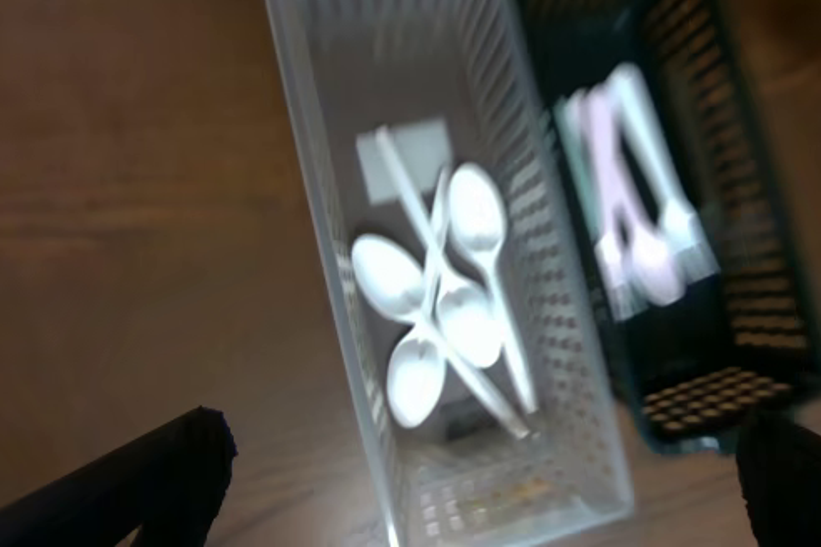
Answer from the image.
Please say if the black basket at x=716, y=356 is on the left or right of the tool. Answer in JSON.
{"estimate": "right"}

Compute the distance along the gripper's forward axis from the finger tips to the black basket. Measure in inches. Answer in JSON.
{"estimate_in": 9.3}

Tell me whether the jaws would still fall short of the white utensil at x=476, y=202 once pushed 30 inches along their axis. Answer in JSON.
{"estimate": false}

